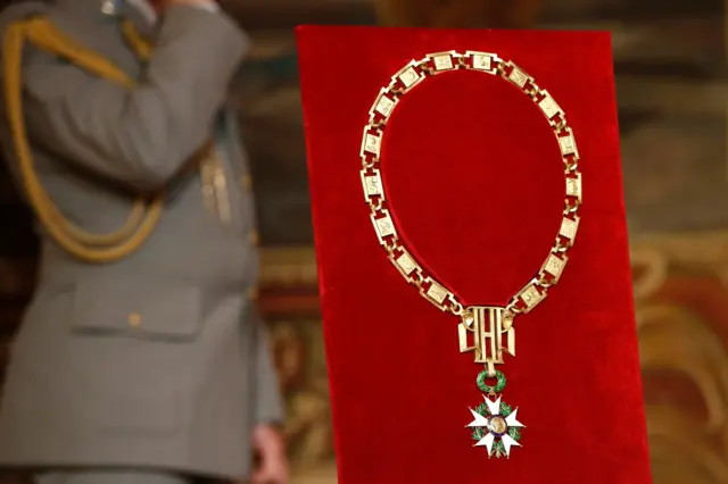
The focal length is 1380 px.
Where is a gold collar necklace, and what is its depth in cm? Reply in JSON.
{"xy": [476, 320], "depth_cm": 157.7}
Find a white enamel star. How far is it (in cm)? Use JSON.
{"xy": [496, 427], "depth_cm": 154.1}
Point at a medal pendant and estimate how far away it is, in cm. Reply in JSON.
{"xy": [489, 352], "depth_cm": 157.0}
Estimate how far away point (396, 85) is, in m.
1.614
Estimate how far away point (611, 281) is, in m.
1.625
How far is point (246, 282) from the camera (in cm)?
196.4
